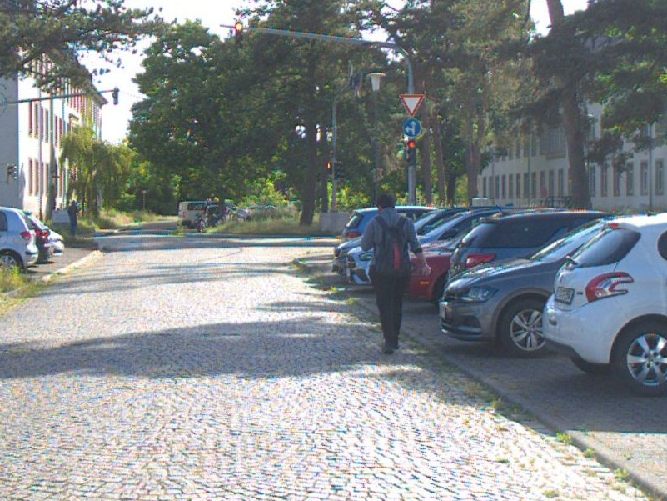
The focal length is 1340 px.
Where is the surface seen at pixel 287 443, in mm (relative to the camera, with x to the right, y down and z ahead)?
(-300, 1188, 8727)

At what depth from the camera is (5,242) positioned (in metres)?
28.4

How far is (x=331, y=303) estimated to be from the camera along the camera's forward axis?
22262 mm

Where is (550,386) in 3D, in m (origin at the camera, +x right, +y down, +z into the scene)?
(1.94, 1.16, 12.35)

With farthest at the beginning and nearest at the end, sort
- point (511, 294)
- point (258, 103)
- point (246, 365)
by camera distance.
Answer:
point (258, 103) > point (511, 294) > point (246, 365)

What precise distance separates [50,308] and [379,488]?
545 inches

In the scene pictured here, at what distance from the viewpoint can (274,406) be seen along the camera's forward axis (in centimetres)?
1030

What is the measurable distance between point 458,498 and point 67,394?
4.42 metres

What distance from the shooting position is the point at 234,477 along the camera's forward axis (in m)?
7.59

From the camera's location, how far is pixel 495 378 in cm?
1271

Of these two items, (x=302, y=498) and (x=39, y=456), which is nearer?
(x=302, y=498)

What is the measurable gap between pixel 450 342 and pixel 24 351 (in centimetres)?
495

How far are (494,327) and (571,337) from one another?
8.40ft

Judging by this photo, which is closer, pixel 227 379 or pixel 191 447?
pixel 191 447

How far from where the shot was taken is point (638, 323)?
38.4ft

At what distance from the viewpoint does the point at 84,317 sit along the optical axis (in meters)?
18.7

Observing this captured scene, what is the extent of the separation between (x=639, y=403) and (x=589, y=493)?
11.9ft

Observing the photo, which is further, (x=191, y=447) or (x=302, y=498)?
(x=191, y=447)

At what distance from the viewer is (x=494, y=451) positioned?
29.1 feet

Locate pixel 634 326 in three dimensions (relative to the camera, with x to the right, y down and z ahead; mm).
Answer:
(2548, 611, 11682)

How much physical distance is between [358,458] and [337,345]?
267 inches

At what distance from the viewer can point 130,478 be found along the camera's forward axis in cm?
746

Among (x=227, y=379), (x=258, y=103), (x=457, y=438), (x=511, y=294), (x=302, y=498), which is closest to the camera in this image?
(x=302, y=498)
